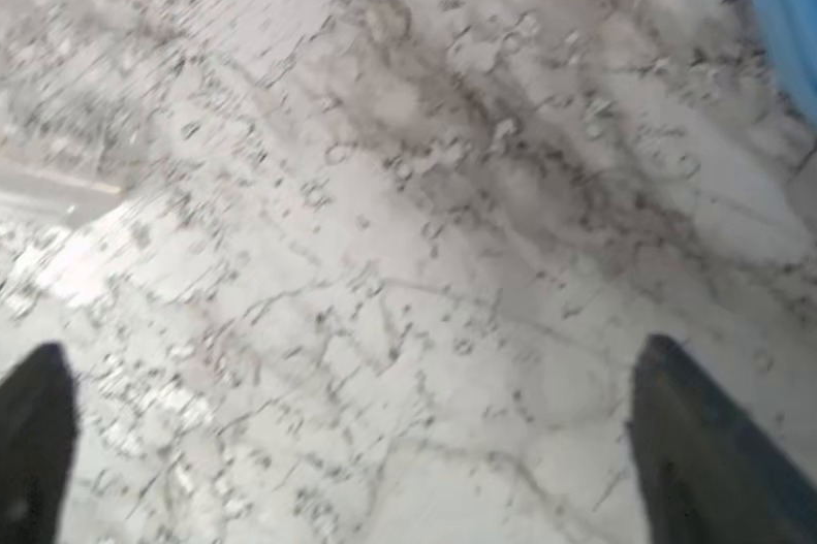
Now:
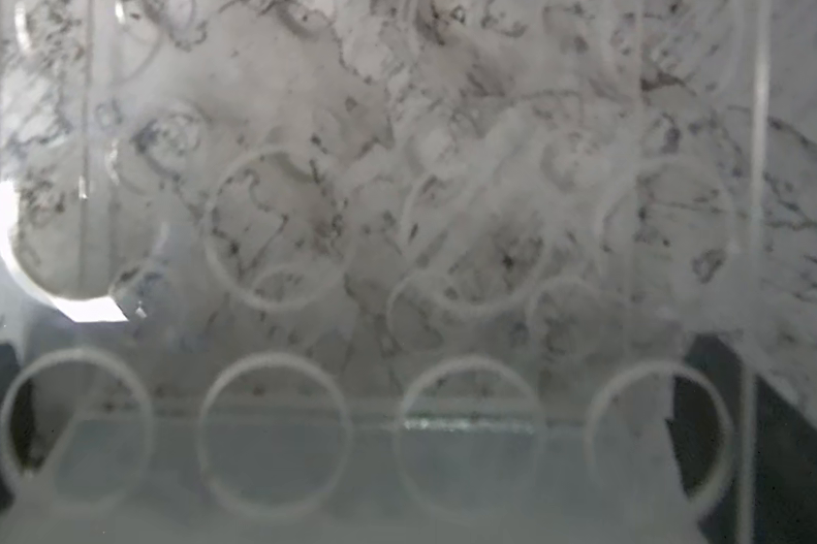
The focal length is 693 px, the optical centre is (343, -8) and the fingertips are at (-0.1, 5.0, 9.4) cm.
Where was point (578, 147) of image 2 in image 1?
[134, 58]
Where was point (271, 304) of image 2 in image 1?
out of view
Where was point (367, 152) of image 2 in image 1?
[32, 43]
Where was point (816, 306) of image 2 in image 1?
[242, 160]
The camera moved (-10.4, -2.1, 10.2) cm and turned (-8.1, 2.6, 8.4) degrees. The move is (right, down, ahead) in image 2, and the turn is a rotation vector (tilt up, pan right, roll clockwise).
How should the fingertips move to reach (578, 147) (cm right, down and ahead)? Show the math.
Match in image 1: (134, 58)
Lens distortion: small
Without the rotation = (134, 58) rotated by (8.1, -2.6, -8.4) degrees = (106, -7)
Disparity in x = 106 - 578 = -472 px
Pixels from centre = 106 - 343 = -237 px
Depth = (focal length × move right - pixels from centre × move ahead) / disparity = (693 × (-10.4) - (-237) × 10.2) / (-472) = (-7207.2 - (-2417.4)) / (-472) = -4789.8 / (-472) = 10.1 cm
Right of the camera ≈ 3.4 cm
Down from the camera ≈ 2.1 cm
From the fingertips = (right, down, depth) - fingertips = (3.4, 2.1, 10.1) - (-0.1, 5.0, 9.4) = (3.5, -2.9, 0.7) cm
Between the fingers? no
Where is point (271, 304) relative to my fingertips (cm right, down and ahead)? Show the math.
Match in image 1: out of view, so can't triangulate
Estimated depth ≈ 9.9 cm
Right of the camera ≈ -1.0 cm
Down from the camera ≈ 4.2 cm
From the fingertips = (right, down, depth) - fingertips = (-1.0, 4.2, 9.9) - (-0.1, 5.0, 9.4) = (-0.9, -0.8, 0.5) cm
Between the fingers? maybe
